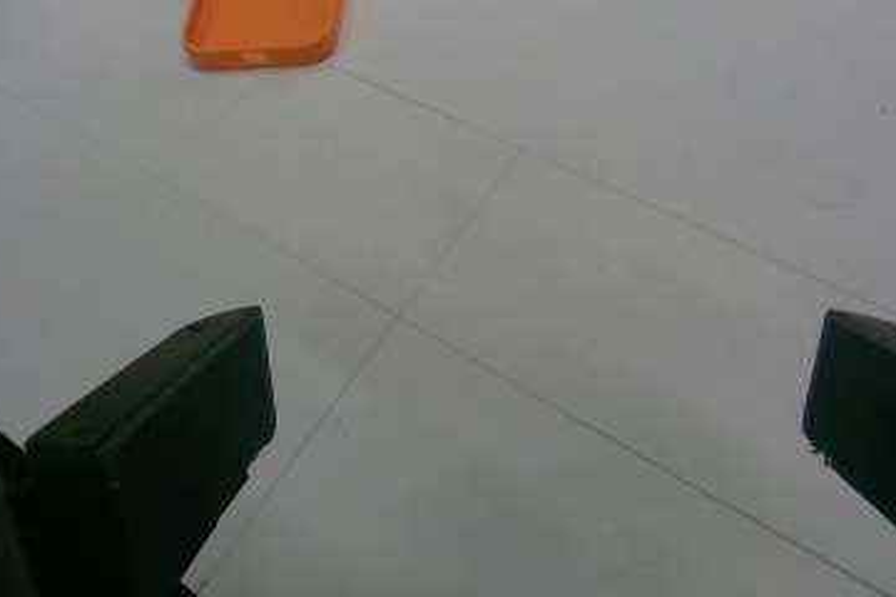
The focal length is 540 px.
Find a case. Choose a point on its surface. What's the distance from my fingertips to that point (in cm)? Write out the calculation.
Where the fingertips would meet: pixel (529, 329), depth ≈ 11.2 cm
Case: pixel (262, 31), depth ≈ 27.5 cm
Ahead = object depth - fingertip depth = 27.5 - 11.2 = 16.3 cm
Right of the fingertips ≈ -12.4 cm
Down from the fingertips ≈ -14.3 cm
Straight-line distance = √(ahead² + right² + down²) = √(16.3² + (-12.4)² + (-14.3)²) = 25.0 cm
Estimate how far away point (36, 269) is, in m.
0.22
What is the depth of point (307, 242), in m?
0.22
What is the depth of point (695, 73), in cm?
25.1
